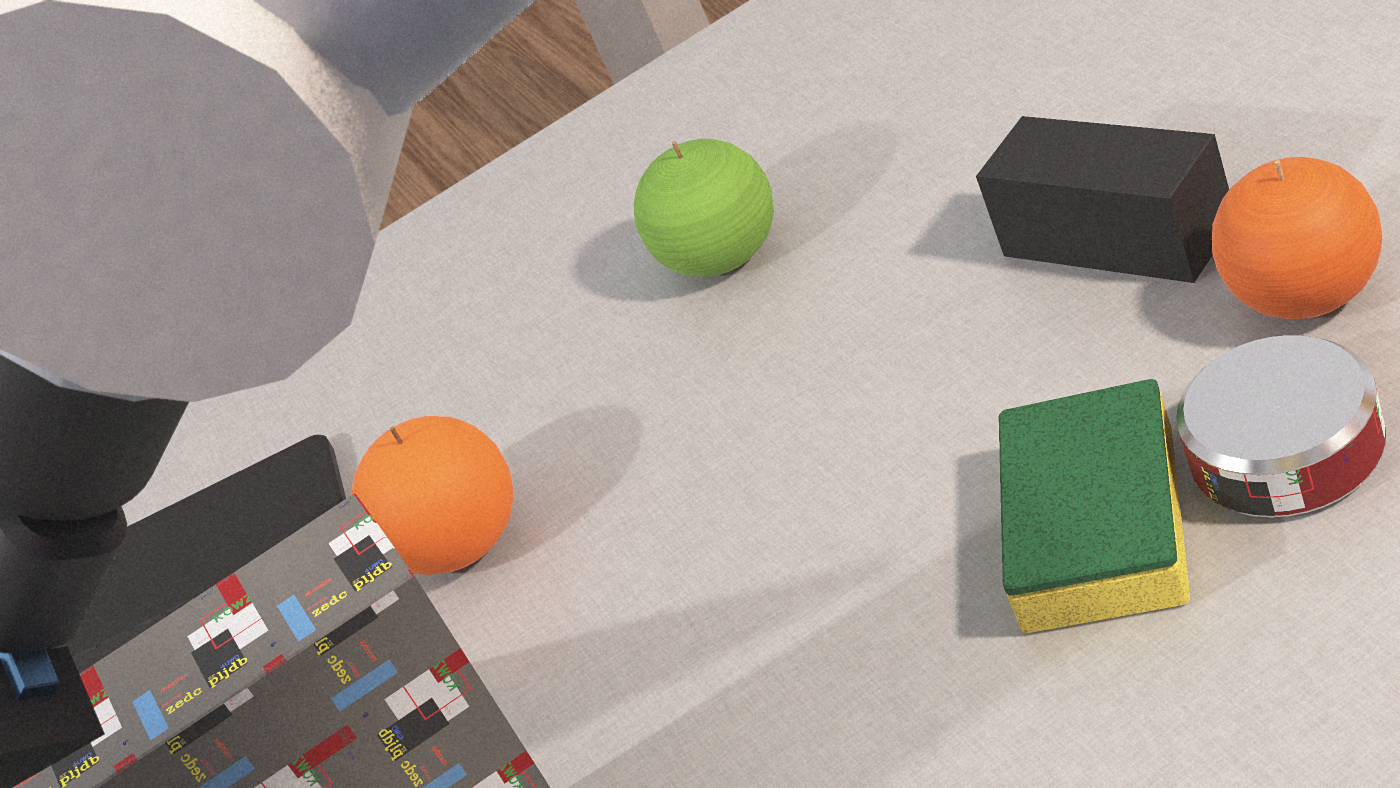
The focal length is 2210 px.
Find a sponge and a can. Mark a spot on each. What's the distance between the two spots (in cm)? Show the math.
Sponge: pixel (1090, 508), depth ≈ 94.6 cm
Can: pixel (1282, 426), depth ≈ 93.6 cm
Offset in the image plane ≈ 8.7 cm
Depth offset = 94.6 - 93.6 = 1.0 cm
Straight-line distance = √(offset in the image plane² + depth offset²) = √(8.7² + 1.0²) = 8.8 cm
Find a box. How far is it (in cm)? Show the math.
Pixel: (1105, 196)
Edge pixels: (1090, 268), (1110, 124)
Apparent size = √((1110 - 1090)² + (268 - 124)²) = 145 px
True size ≈ 7.2 cm
Depth = focal length · true size / apparent size = 2210 · 7.2 / 145 = 109.7 cm
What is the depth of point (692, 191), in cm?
117.7
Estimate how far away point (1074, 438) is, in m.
0.981
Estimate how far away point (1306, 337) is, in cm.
97.0
